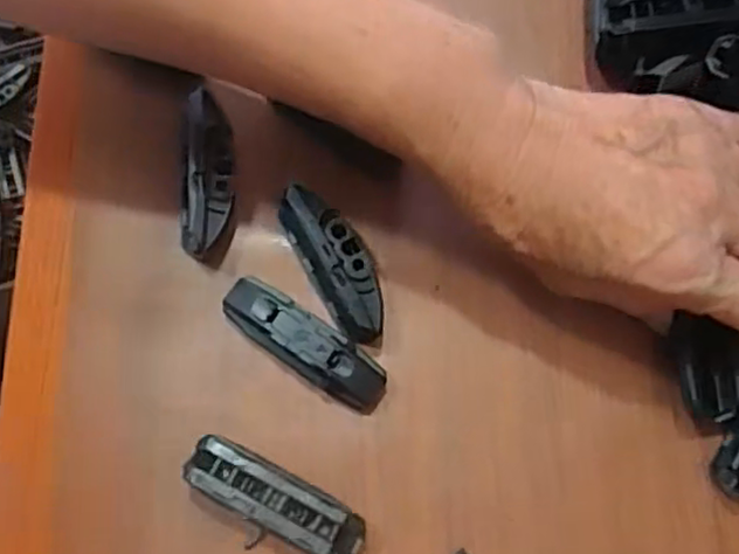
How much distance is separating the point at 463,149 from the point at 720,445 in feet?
0.556

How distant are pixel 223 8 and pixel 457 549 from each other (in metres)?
0.219

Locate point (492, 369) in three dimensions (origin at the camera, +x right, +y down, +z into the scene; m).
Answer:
(0.051, 0.039, 0.329)

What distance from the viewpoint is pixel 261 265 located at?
0.334 m

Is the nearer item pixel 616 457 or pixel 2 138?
pixel 616 457

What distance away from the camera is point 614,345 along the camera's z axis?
33.3cm

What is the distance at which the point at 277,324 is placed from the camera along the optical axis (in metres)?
0.308

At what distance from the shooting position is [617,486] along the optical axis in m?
0.316

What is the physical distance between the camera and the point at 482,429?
0.321 meters

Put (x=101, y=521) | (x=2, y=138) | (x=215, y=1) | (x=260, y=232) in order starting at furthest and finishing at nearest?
(x=2, y=138)
(x=260, y=232)
(x=101, y=521)
(x=215, y=1)

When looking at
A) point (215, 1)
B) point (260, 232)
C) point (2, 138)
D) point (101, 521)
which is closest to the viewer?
point (215, 1)

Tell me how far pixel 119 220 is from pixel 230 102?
0.236 ft

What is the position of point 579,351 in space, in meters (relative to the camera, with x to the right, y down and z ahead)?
(0.088, 0.031, 0.331)

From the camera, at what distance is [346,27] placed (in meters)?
0.249

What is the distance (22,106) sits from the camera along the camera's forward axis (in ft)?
2.278

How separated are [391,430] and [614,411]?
0.092 m

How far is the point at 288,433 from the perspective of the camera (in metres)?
0.317

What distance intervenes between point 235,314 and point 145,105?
0.362 feet

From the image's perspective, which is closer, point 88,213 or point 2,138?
point 88,213

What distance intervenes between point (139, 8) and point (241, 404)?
157 mm

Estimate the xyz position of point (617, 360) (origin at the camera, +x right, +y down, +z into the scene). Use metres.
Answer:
(0.103, 0.035, 0.330)

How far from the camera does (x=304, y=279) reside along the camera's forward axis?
0.333 metres
